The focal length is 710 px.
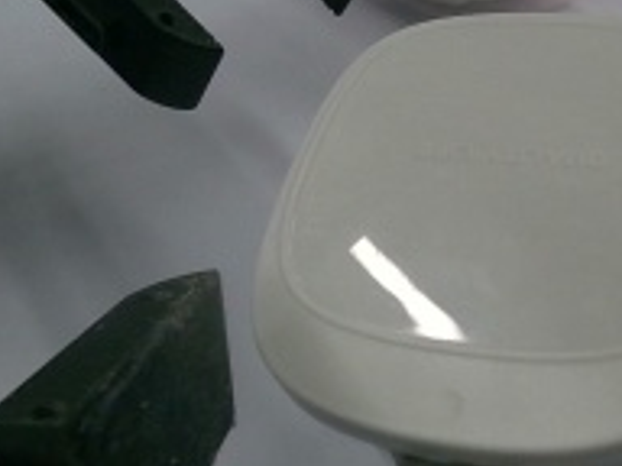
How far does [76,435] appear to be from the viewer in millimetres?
67

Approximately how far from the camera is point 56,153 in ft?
1.140

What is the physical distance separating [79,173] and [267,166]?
0.087 meters

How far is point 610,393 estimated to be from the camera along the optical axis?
89 mm

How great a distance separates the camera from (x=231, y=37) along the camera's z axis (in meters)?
0.368

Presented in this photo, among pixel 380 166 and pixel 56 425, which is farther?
pixel 380 166

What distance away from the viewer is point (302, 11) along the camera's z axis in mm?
365

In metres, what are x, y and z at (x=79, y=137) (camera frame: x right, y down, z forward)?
(-0.102, -0.043, 0.350)

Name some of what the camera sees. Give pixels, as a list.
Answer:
- lid (519, 224)

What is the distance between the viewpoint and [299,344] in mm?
108

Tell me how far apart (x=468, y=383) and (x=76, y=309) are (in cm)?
21.4

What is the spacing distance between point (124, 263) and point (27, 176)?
8.3 centimetres

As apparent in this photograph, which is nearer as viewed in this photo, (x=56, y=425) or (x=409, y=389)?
(x=56, y=425)

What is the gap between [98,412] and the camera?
2.73 inches

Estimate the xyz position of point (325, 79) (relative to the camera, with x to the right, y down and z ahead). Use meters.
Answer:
(0.008, -0.069, 0.326)

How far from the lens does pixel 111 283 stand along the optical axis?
0.937 feet

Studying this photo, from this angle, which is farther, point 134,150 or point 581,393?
point 134,150
